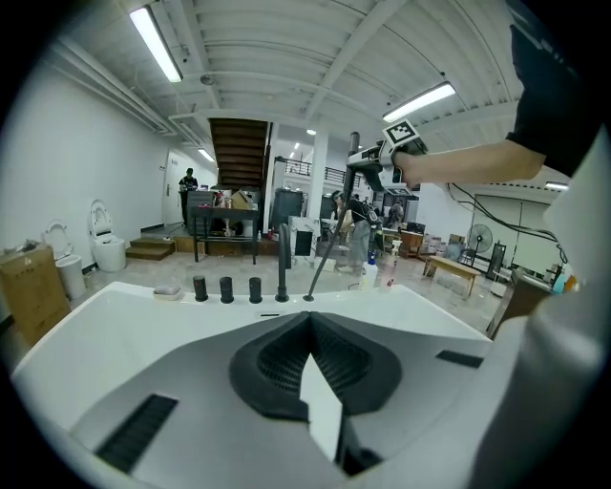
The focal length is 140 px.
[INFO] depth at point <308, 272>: 2.14 m
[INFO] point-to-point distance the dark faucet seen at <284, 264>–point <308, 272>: 1.89 m
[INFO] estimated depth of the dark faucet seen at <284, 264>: 0.29 m
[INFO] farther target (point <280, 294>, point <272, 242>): Point <272, 242>
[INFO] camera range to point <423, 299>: 0.56 m
